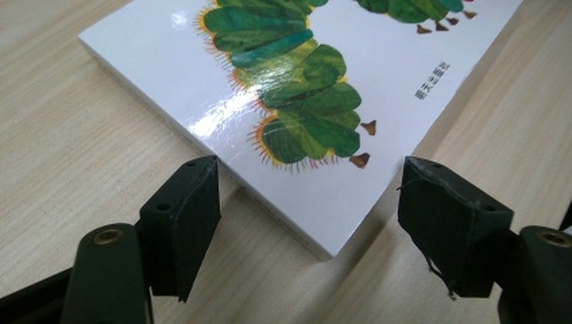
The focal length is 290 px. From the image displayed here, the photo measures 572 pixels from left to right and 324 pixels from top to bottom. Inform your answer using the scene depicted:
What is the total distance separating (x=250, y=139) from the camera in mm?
102

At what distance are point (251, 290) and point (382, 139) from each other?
6.5cm

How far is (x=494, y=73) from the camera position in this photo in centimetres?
14.4

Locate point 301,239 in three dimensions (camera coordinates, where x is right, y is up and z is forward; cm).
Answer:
(0.6, -2.6, 9.8)

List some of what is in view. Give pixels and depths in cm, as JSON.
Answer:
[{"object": "book", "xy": [283, 74], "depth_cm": 11.0}]

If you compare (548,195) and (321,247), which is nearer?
(321,247)

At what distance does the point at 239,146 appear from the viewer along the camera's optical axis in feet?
0.323

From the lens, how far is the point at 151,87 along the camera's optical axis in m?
0.108

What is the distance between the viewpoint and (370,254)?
10.2 cm

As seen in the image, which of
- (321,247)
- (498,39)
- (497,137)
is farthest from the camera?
(498,39)

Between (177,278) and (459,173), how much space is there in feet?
0.370

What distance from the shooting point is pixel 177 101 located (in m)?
0.106

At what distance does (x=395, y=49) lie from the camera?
11.0 cm

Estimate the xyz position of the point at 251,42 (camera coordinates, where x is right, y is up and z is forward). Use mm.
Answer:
(-13, 48, 118)

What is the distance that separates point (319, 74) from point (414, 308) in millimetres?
85

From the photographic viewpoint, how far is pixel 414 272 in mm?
100

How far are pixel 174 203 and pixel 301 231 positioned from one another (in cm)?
3.9

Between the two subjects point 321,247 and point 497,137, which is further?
point 497,137
